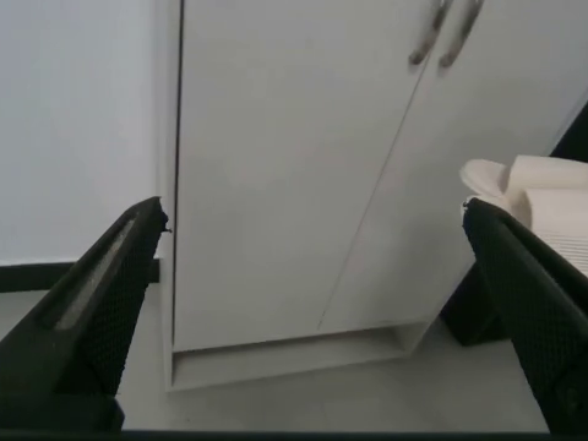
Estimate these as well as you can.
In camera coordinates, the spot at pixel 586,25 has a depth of 19.4 in.
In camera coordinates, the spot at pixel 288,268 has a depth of 23.8 in.
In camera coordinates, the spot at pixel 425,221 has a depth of 24.7 in.
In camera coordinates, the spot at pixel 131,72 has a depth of 24.4 in.
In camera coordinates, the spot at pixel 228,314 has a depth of 24.8 in.
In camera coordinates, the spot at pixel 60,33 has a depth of 22.1 in.
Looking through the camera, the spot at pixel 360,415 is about 31.5 in away.
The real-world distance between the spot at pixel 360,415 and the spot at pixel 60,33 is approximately 33.4 in.
